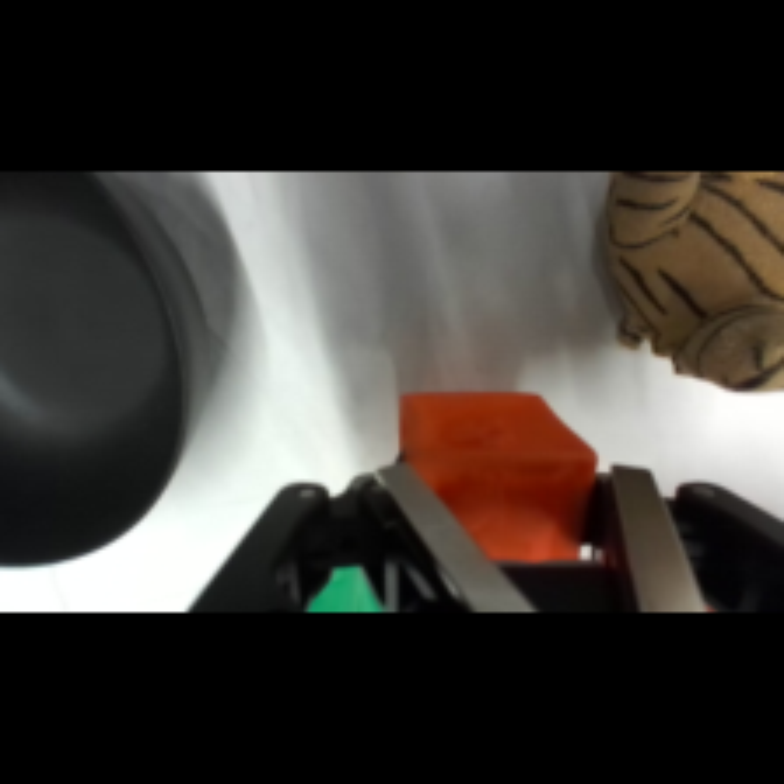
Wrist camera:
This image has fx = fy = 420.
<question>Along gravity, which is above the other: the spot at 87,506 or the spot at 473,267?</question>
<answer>spot at 87,506</answer>
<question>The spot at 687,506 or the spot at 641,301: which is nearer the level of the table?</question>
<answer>spot at 641,301</answer>
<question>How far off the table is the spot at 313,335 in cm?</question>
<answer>0.0</answer>
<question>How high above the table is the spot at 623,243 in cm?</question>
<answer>2.7</answer>
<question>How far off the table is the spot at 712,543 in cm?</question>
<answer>10.8</answer>
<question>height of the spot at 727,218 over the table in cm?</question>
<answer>3.7</answer>
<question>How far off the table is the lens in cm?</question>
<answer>19.6</answer>
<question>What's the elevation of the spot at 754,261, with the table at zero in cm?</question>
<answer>4.6</answer>
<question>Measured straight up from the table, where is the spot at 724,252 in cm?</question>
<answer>4.1</answer>
